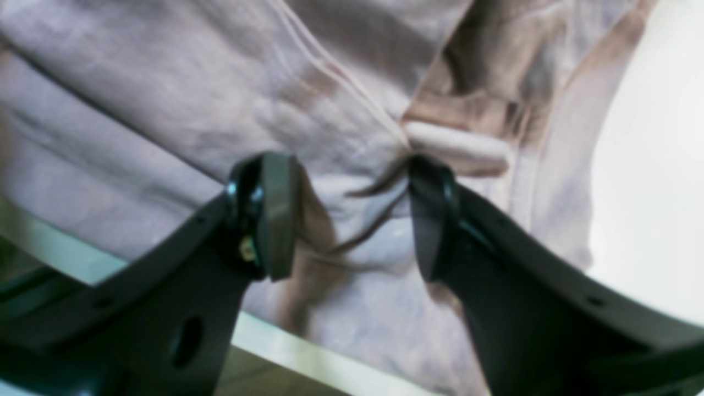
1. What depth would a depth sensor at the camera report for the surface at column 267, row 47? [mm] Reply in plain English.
The surface at column 267, row 47 sits about 96 mm away.
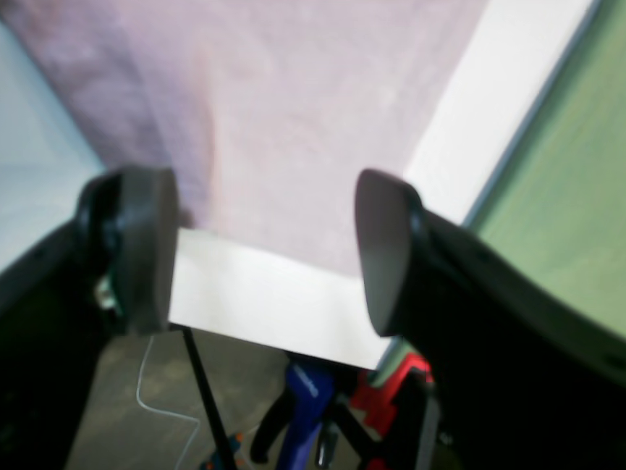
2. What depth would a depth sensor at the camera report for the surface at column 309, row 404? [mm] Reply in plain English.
The surface at column 309, row 404 sits about 308 mm away.
